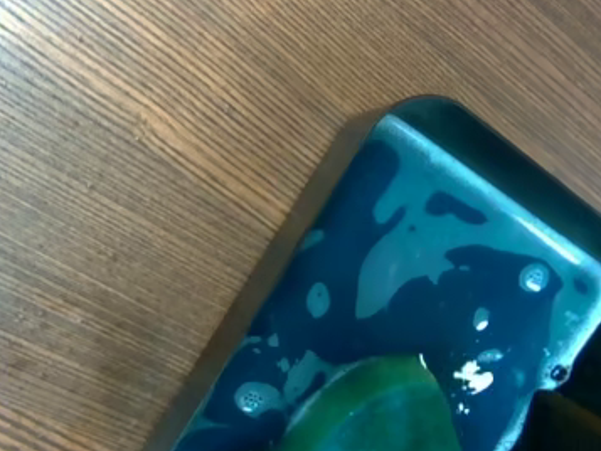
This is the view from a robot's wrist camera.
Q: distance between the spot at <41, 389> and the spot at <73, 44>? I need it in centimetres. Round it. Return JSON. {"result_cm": 14}
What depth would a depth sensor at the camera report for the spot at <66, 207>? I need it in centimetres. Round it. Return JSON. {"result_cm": 20}
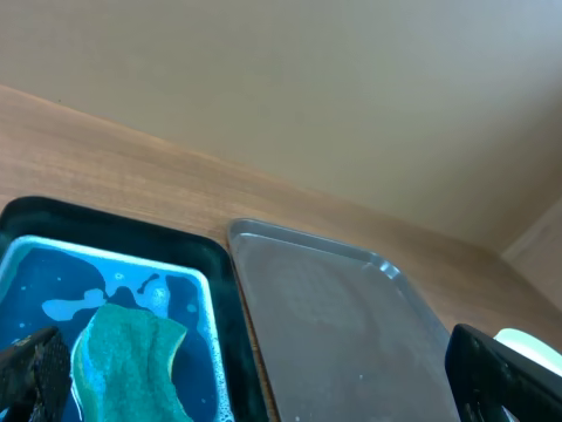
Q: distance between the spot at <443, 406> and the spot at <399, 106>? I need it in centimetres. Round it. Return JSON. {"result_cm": 48}
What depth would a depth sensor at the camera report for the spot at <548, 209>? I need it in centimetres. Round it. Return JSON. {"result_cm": 96}
